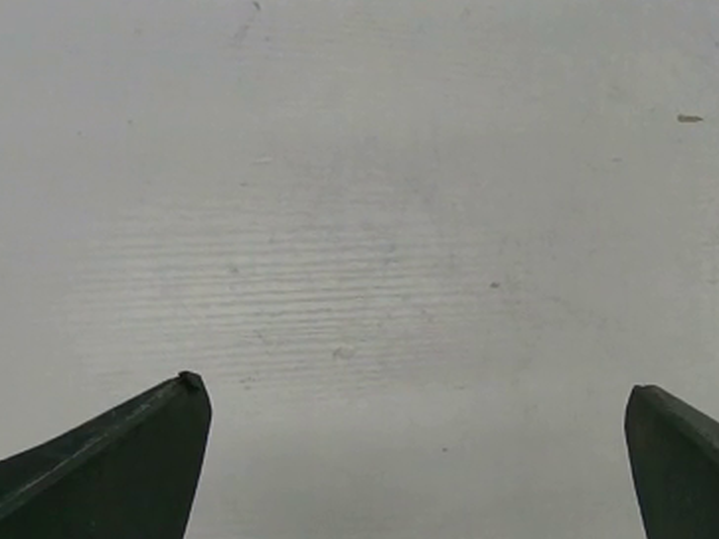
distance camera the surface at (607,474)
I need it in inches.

12.8 inches

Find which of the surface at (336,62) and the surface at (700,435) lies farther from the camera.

the surface at (336,62)

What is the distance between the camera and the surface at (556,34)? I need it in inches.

13.9 inches

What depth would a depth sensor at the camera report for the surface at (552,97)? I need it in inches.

13.7 inches

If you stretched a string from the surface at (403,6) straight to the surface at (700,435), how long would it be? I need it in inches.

11.1 inches

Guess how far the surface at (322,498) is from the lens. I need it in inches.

12.5 inches

